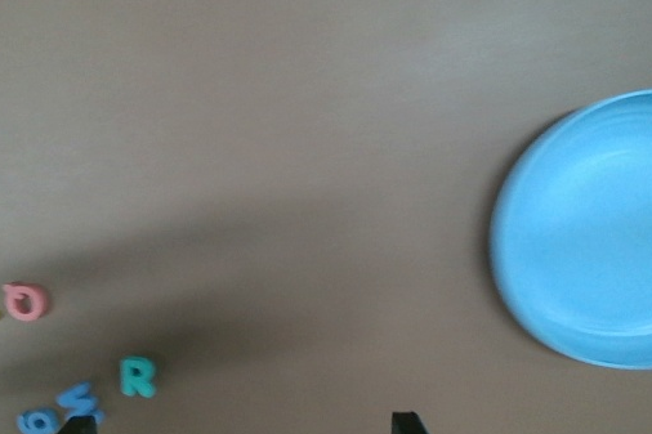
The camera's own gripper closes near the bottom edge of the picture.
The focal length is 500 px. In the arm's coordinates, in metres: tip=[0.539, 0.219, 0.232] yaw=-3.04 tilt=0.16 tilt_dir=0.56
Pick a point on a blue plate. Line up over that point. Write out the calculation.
Blue plate: at (589, 227)
Going straight down, the gripper lands at: (303, 260)
Gap right in the picture: about 0.207 m
Gap up in the picture: about 0.028 m
Picture right, in the arm's axes = (cos(yaw), sin(yaw)) = (cos(-3.04), sin(-3.04)) = (-0.995, -0.101)
Picture up, in the arm's axes = (-sin(yaw), cos(yaw)) = (0.101, -0.995)
Move = gap right * picture right + gap up * picture up = 0.207 * (-0.995, -0.101) + 0.028 * (0.101, -0.995) = (-0.203, -0.049) m
New position = tip + move = (0.539, 0.219) + (-0.203, -0.049) = (0.336, 0.170) m
Distance to move = sqrt((-0.203)^2 + (-0.049)^2) = 0.209 m
Already lined up (within 0.02 m)? 0.209 >= 0.02, so no
